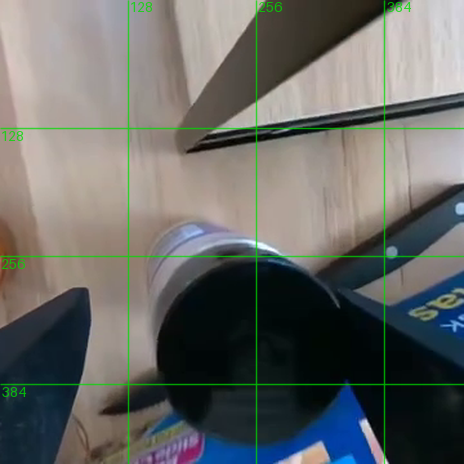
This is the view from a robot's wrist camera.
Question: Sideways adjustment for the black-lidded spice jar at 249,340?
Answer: right by 6 millimeters

